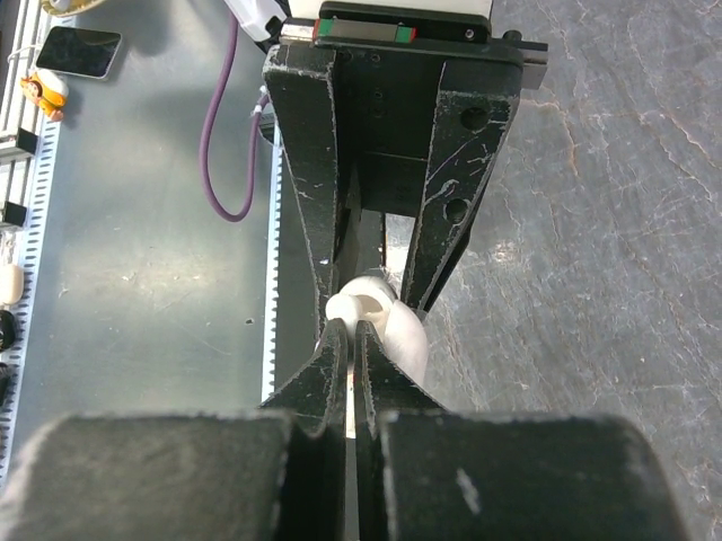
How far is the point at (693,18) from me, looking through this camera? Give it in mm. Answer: The range from the camera to the point at (693,18) is 402 mm.
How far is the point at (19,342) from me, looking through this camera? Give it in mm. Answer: The range from the camera to the point at (19,342) is 559 mm.
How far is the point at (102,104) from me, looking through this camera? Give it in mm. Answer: The range from the camera to the point at (102,104) is 604 mm.
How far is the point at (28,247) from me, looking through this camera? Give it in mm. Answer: The range from the camera to the point at (28,247) is 590 mm.
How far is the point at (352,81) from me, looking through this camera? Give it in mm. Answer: The range from the camera to the point at (352,81) is 136 mm.
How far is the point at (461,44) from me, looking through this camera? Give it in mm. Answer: The range from the camera to the point at (461,44) is 120 mm.
